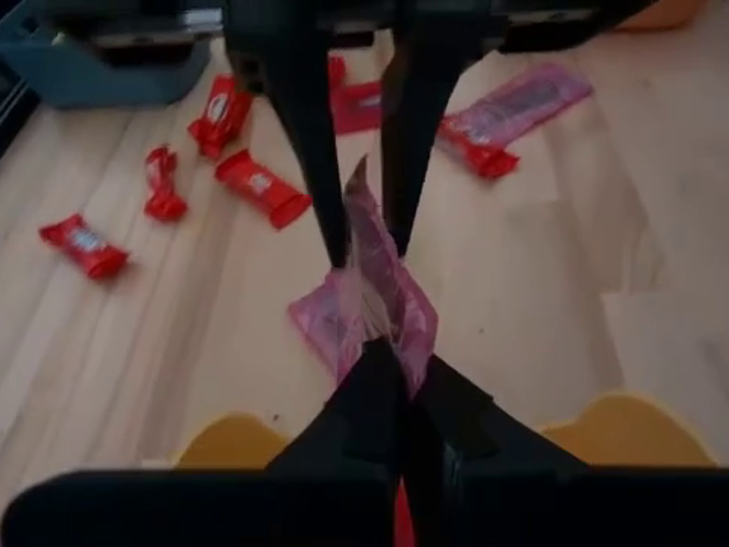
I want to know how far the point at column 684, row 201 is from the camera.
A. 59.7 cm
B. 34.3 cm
B
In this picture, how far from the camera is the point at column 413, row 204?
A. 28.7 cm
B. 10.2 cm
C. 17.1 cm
C
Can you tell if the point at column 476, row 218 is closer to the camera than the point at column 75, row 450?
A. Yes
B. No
B
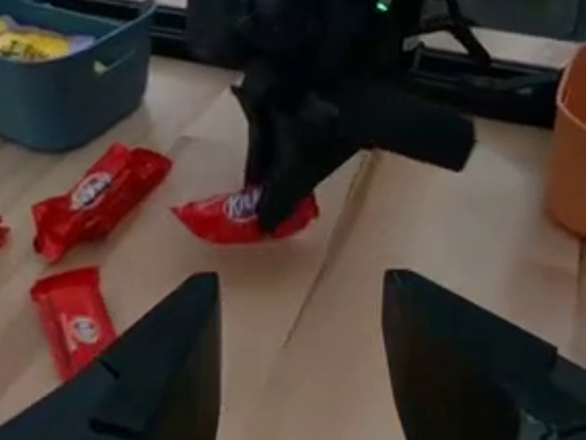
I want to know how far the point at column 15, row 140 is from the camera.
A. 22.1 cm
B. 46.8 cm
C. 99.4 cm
B
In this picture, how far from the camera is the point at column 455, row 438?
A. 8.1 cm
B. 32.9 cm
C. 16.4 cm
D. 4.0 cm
A
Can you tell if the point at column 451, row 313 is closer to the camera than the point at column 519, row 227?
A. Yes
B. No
A
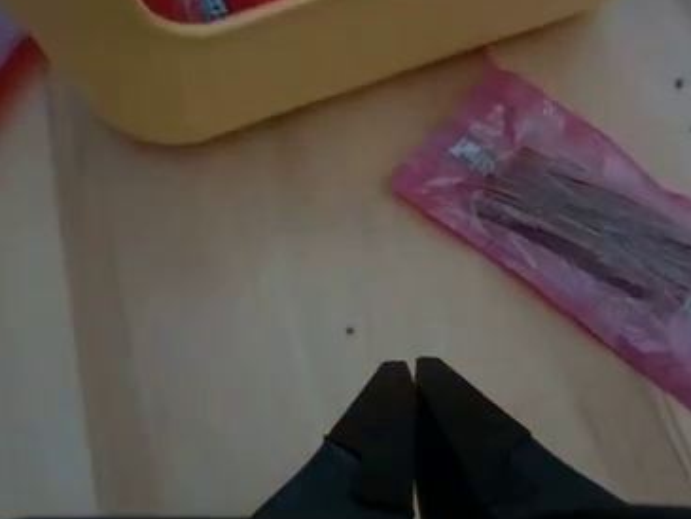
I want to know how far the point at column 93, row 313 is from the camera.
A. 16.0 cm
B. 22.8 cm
A
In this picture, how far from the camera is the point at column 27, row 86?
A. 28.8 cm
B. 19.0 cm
B
